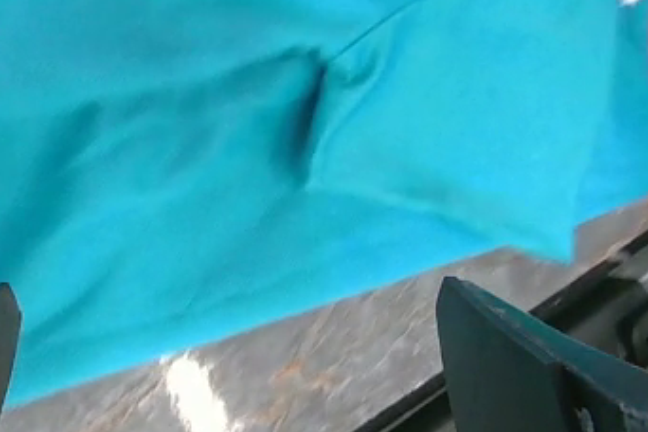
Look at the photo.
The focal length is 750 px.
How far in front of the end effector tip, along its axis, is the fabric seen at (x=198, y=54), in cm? Roughly 12.8 centimetres
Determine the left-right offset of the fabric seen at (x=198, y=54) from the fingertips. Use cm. 1.0 centimetres left
